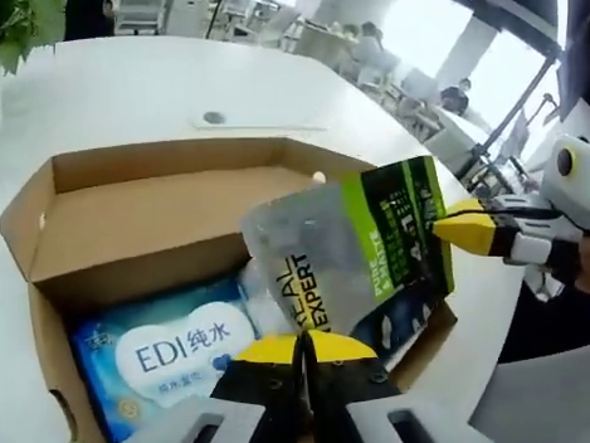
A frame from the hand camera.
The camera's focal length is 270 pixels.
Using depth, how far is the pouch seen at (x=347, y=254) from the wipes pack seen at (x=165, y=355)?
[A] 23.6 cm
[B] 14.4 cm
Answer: B
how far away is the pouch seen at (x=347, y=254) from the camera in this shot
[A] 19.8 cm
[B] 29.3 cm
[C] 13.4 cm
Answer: C
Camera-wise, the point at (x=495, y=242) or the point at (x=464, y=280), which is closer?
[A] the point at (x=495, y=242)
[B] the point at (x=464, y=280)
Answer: A
